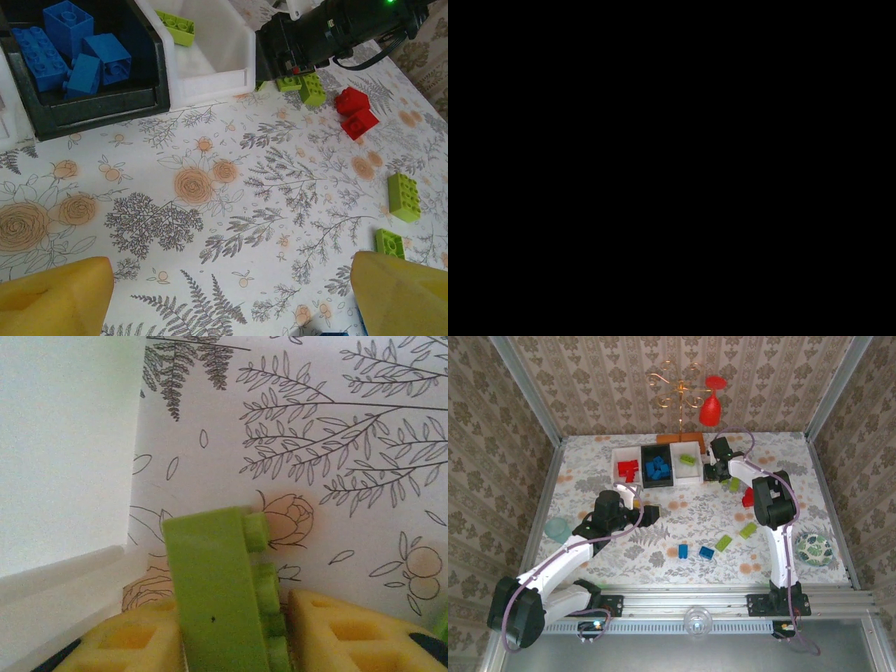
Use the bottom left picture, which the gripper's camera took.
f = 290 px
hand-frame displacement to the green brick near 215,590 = left by 0.007m, up by 0.022m, back by 0.017m
